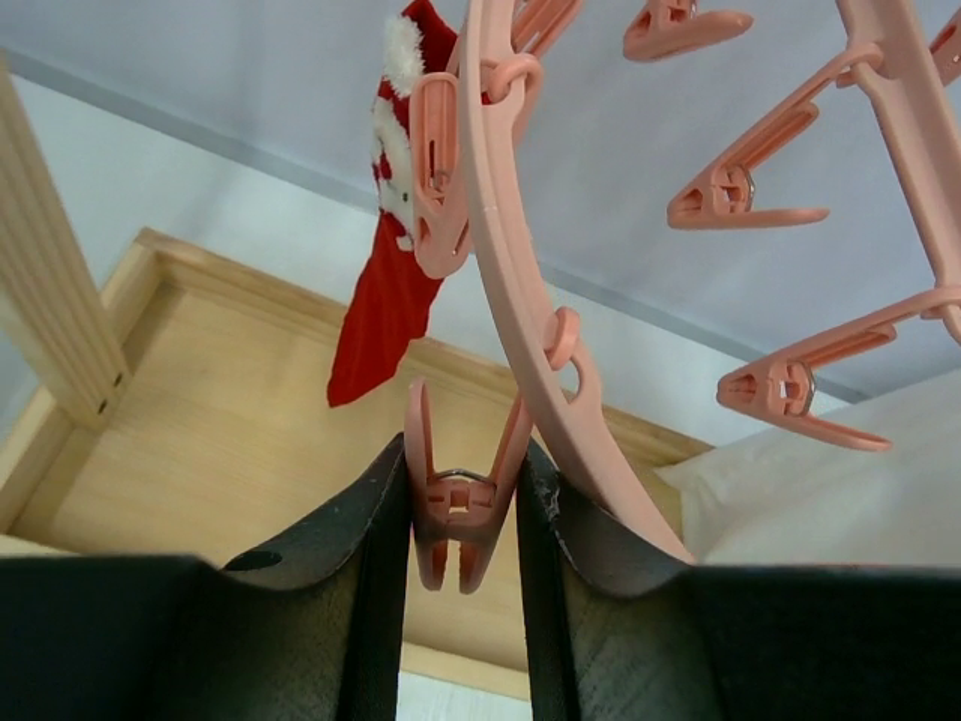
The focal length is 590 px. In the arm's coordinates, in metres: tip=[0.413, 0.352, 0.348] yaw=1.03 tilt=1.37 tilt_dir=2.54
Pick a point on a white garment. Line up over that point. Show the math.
White garment: pixel (778, 496)
Going straight down, the gripper lands at: (465, 445)
Gap right in the picture ~ 0.311 m
Gap up in the picture ~ 0.068 m (as if seen from straight overhead; perspective puts the point's pixel below the landing spot)
Picture right, in the arm's axes = (cos(yaw), sin(yaw)) = (cos(1.03), sin(1.03)) = (0.515, 0.857)
Picture up, in the arm's axes = (-sin(yaw), cos(yaw)) = (-0.857, 0.515)
Move = gap right * picture right + gap up * picture up = 0.311 * (0.515, 0.857) + 0.068 * (-0.857, 0.515) = (0.102, 0.302) m
New position = tip + move = (0.413, 0.352) + (0.102, 0.302) = (0.515, 0.654) m
Length of the move = sqrt(0.102**2 + 0.302**2) = 0.319 m
Lined up already (within 0.02 m)? 0.319 >= 0.02, so no
